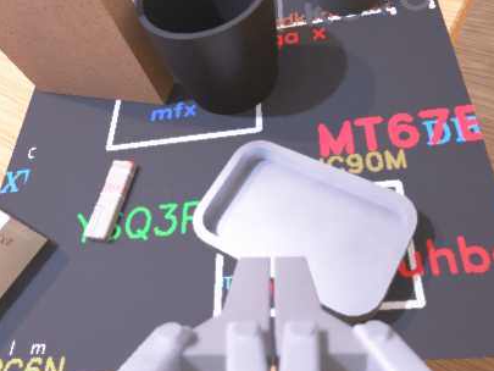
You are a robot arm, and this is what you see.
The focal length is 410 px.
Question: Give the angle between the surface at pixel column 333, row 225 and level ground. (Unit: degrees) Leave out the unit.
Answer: 0

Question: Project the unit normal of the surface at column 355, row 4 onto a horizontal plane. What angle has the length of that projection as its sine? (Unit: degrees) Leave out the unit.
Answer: 90

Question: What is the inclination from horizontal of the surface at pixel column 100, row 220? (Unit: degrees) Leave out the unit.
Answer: 0

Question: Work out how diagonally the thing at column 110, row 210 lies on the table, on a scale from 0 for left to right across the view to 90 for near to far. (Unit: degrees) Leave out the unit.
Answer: 78

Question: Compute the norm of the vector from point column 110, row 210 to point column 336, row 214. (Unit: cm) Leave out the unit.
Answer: 13.1

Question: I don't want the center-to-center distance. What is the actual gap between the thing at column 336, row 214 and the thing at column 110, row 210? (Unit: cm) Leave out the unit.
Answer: 5.5

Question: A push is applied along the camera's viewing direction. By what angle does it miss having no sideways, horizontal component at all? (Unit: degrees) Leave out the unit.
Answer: 32

